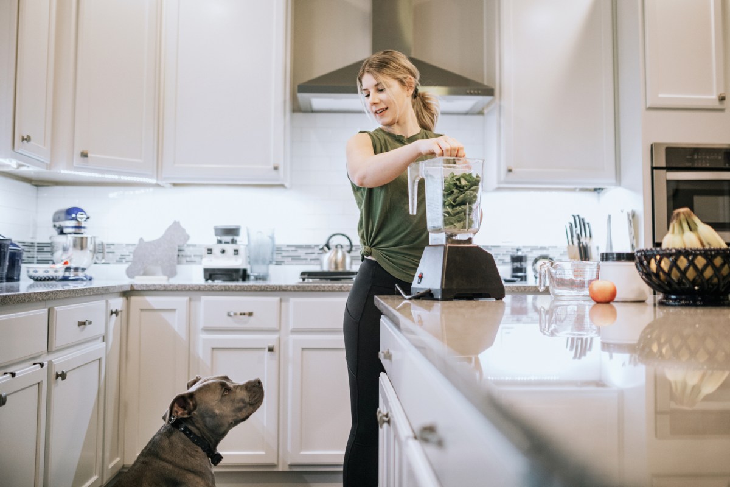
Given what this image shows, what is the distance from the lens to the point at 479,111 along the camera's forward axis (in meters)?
3.21

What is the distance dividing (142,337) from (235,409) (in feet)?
3.21

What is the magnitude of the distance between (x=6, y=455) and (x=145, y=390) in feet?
2.88

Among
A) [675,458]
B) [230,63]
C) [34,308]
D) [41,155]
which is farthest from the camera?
[230,63]

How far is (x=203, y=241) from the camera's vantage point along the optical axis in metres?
3.13

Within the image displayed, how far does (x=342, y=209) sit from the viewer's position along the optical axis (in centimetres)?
319

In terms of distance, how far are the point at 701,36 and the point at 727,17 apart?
17 centimetres

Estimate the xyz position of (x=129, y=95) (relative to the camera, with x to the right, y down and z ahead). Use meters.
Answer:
(-1.16, -0.73, 2.74)

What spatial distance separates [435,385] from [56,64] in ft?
8.58

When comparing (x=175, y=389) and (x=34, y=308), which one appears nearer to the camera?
(x=34, y=308)

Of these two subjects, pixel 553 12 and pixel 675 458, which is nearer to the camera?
pixel 675 458

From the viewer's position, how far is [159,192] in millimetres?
3121

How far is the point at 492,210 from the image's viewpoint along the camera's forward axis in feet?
10.6

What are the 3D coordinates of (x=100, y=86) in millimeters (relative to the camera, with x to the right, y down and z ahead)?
(-1265, -752, 2654)

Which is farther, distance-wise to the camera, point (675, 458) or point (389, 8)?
point (389, 8)

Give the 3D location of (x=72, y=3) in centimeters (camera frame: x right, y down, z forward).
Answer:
(-135, -110, 256)

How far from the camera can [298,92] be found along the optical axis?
2.84 meters

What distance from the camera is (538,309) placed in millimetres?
1032

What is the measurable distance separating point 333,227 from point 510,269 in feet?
3.40

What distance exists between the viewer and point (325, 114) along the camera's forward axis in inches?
126

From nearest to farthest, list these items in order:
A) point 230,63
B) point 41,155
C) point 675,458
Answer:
1. point 675,458
2. point 41,155
3. point 230,63

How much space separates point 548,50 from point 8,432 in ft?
9.40

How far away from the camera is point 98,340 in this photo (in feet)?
7.37
